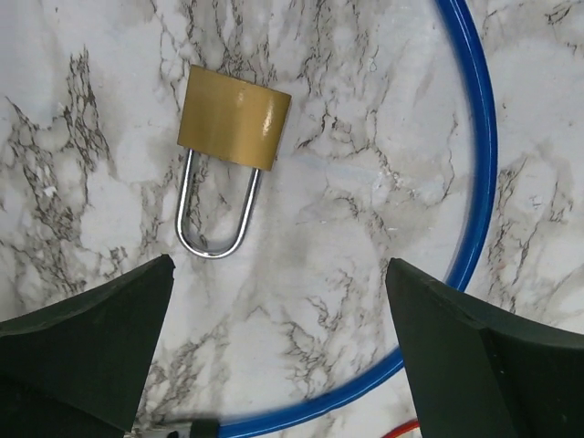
- Say the depth of the spot at (268,208).
A: 48.9 cm
B: 23.4 cm
C: 11.2 cm
- B
- I want the one farther from the camera, the spot at (355,24) or the spot at (159,171).
A: the spot at (355,24)
B: the spot at (159,171)
- B
- Compute the depth of the spot at (422,181) in camera coordinates.
A: 22.7 cm
B: 10.5 cm
C: 49.0 cm
- A
- Is the spot at (338,250) less than 50 cm from the camera?
A: Yes
B: No
- A
